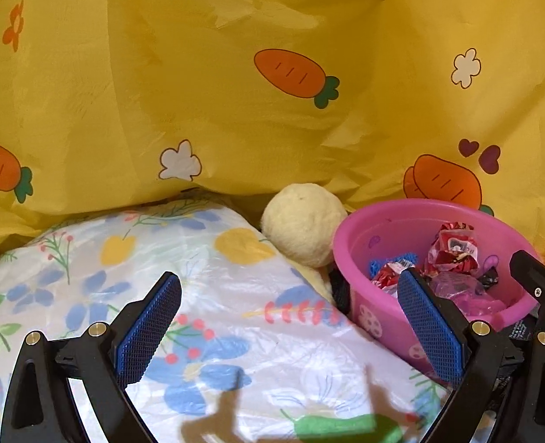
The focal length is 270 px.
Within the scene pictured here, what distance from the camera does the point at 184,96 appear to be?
1.059 feet

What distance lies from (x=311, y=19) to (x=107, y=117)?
0.363 meters

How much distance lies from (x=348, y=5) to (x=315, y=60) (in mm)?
131

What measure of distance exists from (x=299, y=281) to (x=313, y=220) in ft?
0.376

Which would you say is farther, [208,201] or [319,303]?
[208,201]

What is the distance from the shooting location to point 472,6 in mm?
223

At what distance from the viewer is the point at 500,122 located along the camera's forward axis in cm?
27.6

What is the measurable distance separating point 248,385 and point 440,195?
1.464ft

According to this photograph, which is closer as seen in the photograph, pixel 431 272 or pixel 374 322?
pixel 374 322

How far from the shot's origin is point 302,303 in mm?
276

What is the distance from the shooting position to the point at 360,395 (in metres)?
0.180

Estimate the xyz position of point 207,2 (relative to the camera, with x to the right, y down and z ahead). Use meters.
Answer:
(-0.111, -0.342, 0.309)

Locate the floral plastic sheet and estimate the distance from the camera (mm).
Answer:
[73, 285], 283 mm

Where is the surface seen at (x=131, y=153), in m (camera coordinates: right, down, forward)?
(-0.185, -0.085, 0.307)

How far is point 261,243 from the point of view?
14.29 inches

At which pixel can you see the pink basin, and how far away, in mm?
[363,228], 318 mm

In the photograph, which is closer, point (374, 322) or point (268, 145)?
point (374, 322)

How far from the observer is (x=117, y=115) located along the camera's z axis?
0.267m

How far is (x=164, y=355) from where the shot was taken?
8.55 inches
